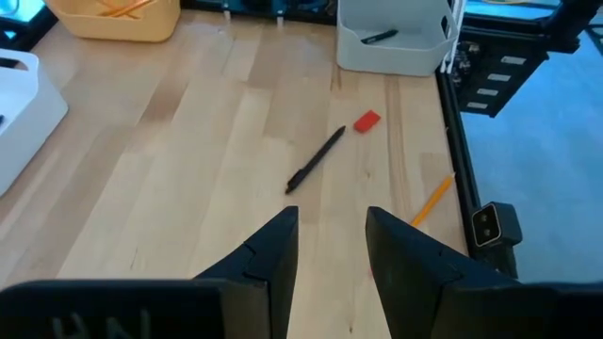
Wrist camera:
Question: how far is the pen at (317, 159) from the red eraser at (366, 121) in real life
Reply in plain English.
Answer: I'd say 11.2 centimeters.

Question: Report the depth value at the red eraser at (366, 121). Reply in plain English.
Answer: That's 48.0 centimeters.

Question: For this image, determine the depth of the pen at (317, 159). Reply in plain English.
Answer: Close to 43.5 centimeters.

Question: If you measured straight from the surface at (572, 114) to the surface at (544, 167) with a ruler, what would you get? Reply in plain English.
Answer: Just about 49.4 centimeters.

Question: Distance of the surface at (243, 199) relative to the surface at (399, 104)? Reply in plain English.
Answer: Approximately 30.3 centimeters.

